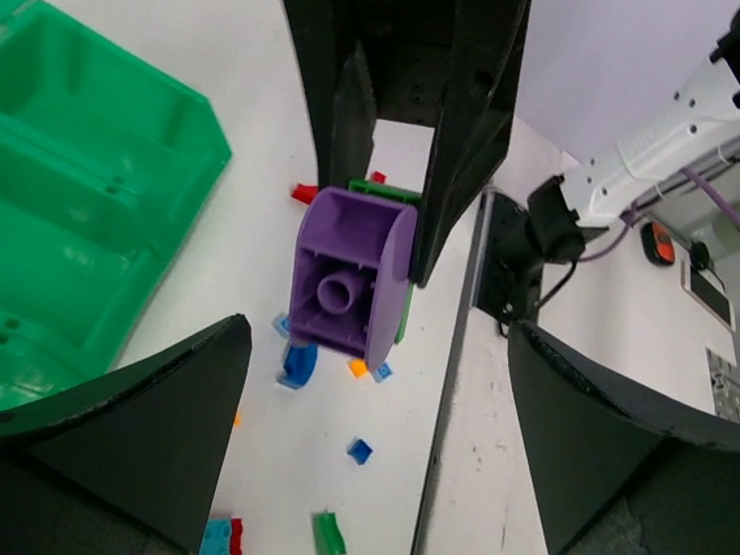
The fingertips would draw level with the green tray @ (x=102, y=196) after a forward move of 18.3 centimeters.
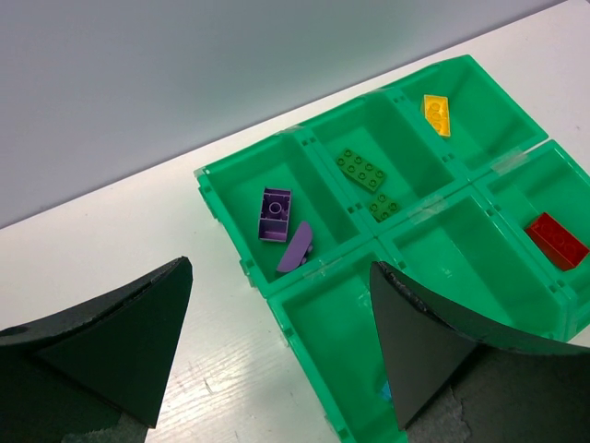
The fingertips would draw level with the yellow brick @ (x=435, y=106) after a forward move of 35.0 centimeters.
